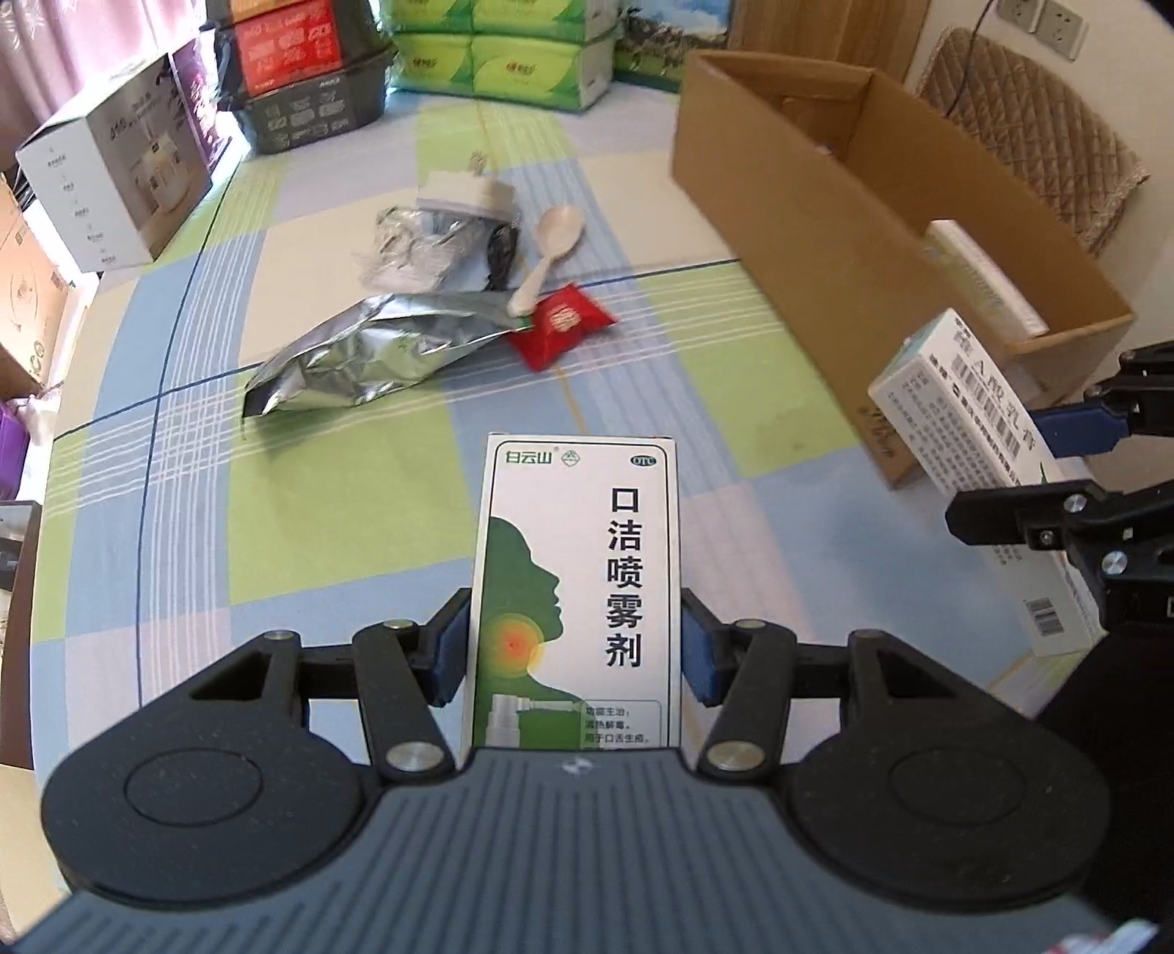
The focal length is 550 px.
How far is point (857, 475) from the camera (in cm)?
30.0
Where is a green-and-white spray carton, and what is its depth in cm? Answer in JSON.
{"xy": [579, 579], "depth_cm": 13.8}
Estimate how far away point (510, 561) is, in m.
0.139
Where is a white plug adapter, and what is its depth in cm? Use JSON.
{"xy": [465, 195], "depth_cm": 34.7}
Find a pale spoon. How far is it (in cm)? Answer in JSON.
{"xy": [547, 253], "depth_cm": 37.4}
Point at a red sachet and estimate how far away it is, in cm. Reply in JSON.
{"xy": [560, 323], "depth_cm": 32.7}
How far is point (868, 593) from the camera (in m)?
0.263
